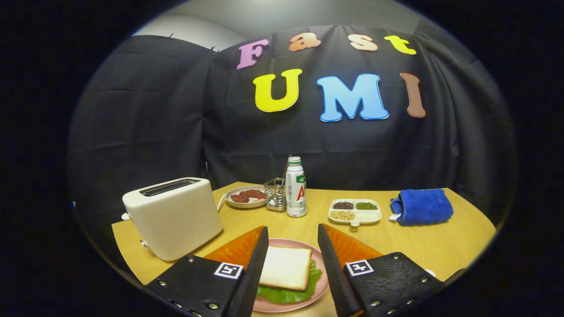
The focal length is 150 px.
Camera distance of the cream toaster at column 173, row 217?
A. 41.5 centimeters B. 23.2 centimeters
B
Find the distance between the spot at pixel column 249, row 129 and the camera.
A. 161.4 centimeters B. 92.0 centimeters
B
Tell me how far it is between the folded blue towel at column 422, row 206 and the spot at pixel column 213, row 156.
A. 58.6 centimeters B. 28.4 centimeters C. 120.9 centimeters D. 249.6 centimeters
C
